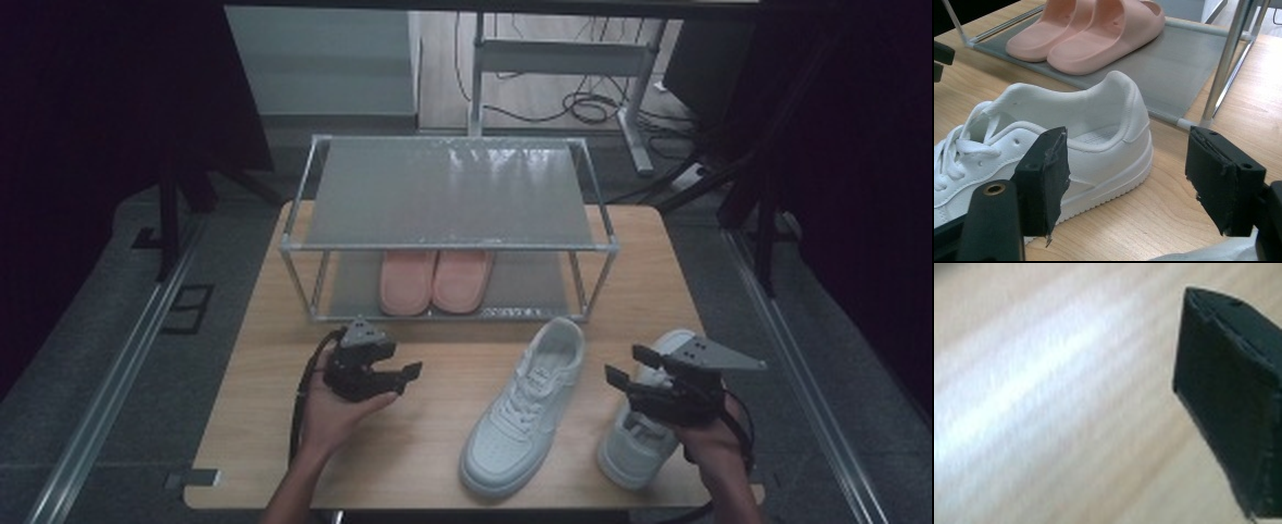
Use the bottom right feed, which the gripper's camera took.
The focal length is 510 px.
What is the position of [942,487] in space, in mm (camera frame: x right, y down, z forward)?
(-49, 28, 147)

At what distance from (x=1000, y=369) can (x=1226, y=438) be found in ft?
0.30

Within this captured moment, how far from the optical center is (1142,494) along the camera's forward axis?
16.7 cm

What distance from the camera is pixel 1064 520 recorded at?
0.16 metres

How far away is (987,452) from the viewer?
15.6 centimetres

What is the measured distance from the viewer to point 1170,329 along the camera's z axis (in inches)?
7.83

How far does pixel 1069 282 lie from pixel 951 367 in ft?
0.19

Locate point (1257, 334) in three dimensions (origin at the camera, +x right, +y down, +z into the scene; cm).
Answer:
(2.6, -1.1, 9.5)

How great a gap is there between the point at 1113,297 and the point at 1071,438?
6.1 centimetres

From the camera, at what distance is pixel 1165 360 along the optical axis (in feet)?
0.63

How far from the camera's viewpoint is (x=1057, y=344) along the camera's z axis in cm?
18.0

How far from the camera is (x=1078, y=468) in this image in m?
0.16

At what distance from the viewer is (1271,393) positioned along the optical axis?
85mm

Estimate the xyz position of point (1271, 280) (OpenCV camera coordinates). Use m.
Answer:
(0.068, -0.049, 0.228)

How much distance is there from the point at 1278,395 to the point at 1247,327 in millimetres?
18

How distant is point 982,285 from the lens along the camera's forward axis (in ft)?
0.59

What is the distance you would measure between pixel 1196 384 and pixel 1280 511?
0.101 ft

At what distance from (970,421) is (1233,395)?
0.296ft
